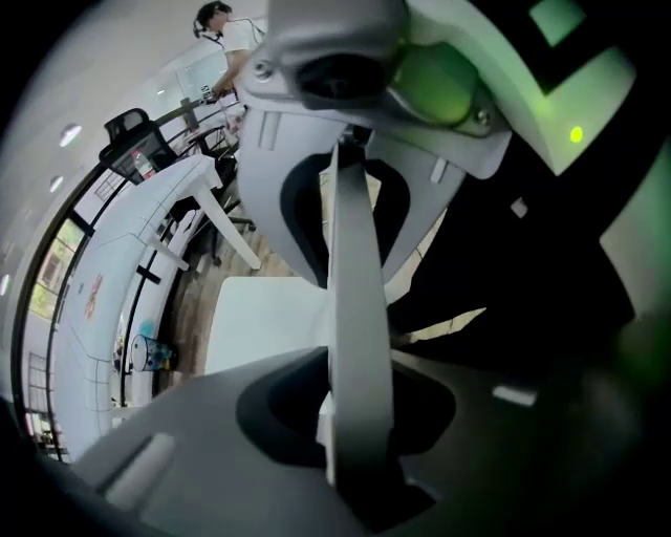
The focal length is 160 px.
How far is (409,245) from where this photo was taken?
99 millimetres

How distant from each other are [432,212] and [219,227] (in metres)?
0.842

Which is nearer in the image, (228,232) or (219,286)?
(228,232)

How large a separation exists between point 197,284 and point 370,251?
1.379 meters

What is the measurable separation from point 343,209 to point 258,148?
0.049 m

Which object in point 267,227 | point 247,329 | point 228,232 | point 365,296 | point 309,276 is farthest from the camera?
point 228,232

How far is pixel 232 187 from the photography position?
1.427 meters

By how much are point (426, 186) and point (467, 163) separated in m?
0.025

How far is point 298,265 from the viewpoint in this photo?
10.8 cm

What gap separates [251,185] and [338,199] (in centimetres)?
4.5

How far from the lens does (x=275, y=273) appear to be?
981mm

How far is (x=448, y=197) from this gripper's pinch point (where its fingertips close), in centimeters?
11.3

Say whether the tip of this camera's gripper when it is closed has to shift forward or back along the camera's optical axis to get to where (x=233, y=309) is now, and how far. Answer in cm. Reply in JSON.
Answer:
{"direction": "forward", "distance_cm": 34.2}

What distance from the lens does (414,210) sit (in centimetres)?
8.1

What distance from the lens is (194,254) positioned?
1.057m

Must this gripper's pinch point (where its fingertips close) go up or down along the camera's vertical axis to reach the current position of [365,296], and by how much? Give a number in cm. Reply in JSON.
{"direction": "up", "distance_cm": 4.4}

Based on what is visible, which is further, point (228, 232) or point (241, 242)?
point (241, 242)

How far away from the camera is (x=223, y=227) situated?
0.640m

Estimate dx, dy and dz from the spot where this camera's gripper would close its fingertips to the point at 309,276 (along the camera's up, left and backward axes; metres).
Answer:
(0.047, 0.029, -0.005)

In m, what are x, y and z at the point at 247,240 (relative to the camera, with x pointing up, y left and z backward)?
(0.213, 0.695, -1.105)

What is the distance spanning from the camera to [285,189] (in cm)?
7.2

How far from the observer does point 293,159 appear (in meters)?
0.061

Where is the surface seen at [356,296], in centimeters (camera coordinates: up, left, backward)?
(-1.0, -0.6, -5.4)

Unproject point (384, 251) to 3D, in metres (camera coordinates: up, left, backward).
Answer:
(0.012, -0.032, -0.107)

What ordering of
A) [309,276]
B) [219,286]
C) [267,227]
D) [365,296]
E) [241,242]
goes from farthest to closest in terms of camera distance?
[219,286], [241,242], [309,276], [267,227], [365,296]

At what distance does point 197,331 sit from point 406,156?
4.217ft

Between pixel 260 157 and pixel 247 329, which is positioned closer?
pixel 260 157
